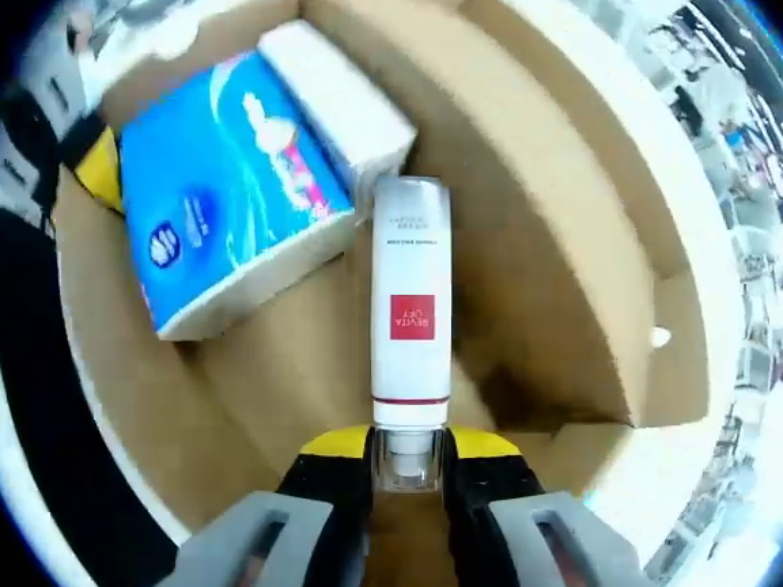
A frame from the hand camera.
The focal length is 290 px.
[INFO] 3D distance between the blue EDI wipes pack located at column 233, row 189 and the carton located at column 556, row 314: 13 cm
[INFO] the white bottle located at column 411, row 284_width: 3 cm
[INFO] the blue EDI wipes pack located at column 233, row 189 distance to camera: 9 cm
